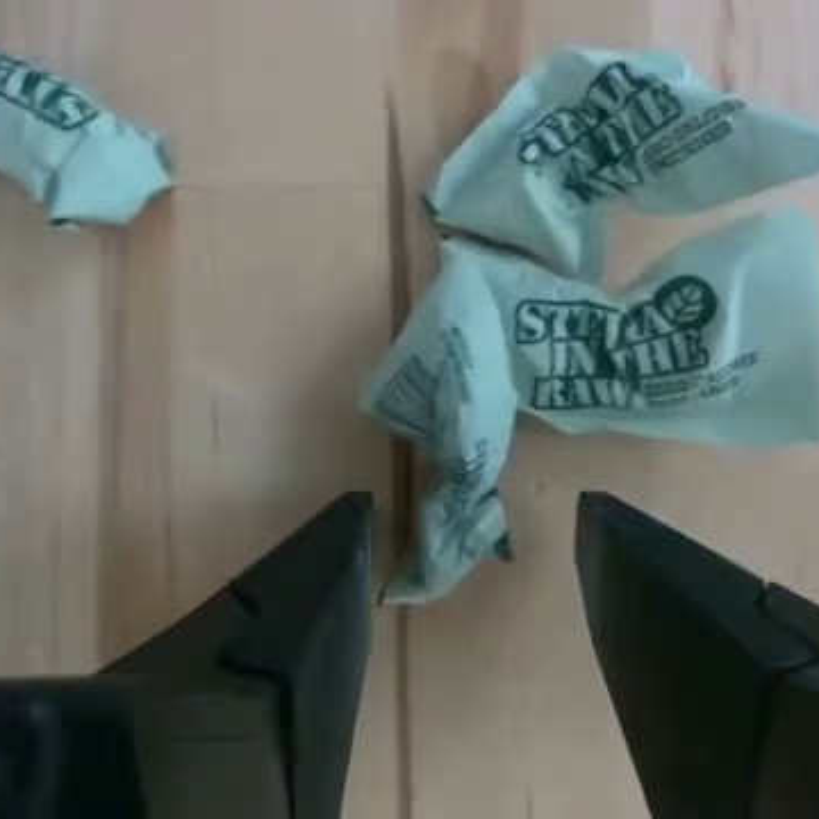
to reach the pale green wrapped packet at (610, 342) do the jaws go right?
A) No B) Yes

B)

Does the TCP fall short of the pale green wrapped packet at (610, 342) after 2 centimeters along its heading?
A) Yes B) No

B)

